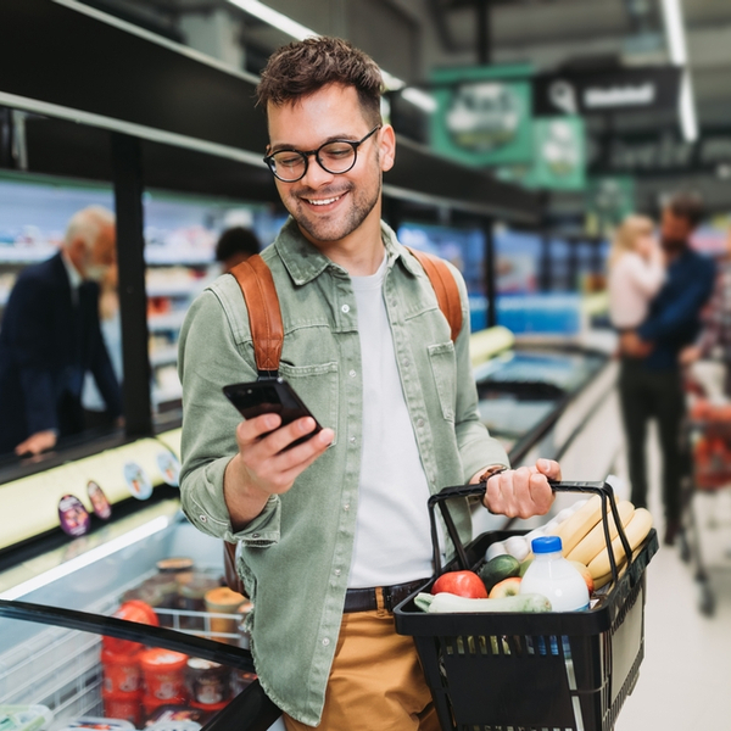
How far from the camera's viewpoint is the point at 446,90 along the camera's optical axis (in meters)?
7.48

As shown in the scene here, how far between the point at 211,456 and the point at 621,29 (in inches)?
459

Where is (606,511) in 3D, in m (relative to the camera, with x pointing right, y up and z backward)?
(0.42, -0.25, -1.53)

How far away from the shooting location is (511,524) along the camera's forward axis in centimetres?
429

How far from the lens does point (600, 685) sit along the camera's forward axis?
1398mm

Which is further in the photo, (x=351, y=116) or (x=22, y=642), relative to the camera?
(x=22, y=642)

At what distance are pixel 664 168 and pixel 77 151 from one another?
50.8 feet

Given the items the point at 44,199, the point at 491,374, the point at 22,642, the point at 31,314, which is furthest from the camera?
the point at 491,374

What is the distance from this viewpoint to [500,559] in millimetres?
1728

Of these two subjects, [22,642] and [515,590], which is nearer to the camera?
[515,590]

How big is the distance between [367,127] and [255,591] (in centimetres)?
92

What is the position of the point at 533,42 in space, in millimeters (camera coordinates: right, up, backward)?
(2429, 4690, -12703)

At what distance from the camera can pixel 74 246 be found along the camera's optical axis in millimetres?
5062

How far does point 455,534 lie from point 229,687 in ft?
1.91

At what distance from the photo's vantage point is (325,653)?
161 cm

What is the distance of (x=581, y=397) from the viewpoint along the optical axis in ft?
27.2

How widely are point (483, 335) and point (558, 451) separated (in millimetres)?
2189

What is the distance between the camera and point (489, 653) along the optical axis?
1.43m

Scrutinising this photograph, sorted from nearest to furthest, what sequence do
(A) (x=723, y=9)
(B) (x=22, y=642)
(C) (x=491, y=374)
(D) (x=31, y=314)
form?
1. (B) (x=22, y=642)
2. (D) (x=31, y=314)
3. (C) (x=491, y=374)
4. (A) (x=723, y=9)

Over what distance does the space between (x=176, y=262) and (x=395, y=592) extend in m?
5.84

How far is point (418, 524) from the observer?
5.70ft

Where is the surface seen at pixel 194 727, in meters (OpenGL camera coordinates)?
(-0.36, -0.76, -1.84)

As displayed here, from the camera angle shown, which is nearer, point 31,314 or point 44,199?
point 31,314
